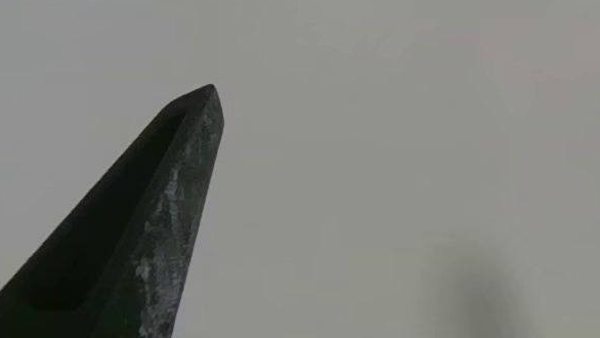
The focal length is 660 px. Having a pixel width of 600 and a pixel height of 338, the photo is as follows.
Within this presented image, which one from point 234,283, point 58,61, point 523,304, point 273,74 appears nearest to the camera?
point 523,304

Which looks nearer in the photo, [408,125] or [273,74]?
[408,125]

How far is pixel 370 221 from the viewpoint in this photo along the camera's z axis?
212mm

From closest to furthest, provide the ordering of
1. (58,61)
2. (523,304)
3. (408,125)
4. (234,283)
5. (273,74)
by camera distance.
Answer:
(523,304) < (234,283) < (408,125) < (273,74) < (58,61)

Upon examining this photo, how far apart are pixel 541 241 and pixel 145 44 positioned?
0.611ft

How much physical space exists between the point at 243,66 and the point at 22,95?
0.290 ft

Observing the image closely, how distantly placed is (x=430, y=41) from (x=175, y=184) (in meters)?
0.186

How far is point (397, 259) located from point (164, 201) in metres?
0.117

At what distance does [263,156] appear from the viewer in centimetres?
24.0

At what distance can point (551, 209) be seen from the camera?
203mm

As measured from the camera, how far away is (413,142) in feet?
0.760

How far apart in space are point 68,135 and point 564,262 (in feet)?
0.606

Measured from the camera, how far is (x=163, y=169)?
0.100m

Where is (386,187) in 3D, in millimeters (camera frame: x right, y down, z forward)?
(30, 6, 221)

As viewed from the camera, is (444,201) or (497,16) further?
(497,16)

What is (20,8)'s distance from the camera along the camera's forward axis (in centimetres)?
32.9

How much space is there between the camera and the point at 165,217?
0.098m

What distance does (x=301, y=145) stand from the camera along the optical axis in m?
0.240

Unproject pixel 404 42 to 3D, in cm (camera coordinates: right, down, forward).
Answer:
(4.4, -5.2, 26.9)

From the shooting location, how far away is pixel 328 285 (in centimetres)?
20.1

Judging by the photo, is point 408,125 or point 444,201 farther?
point 408,125

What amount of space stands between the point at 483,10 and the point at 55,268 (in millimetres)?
231

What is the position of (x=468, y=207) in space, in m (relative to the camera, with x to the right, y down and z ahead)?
(0.055, 0.013, 0.209)
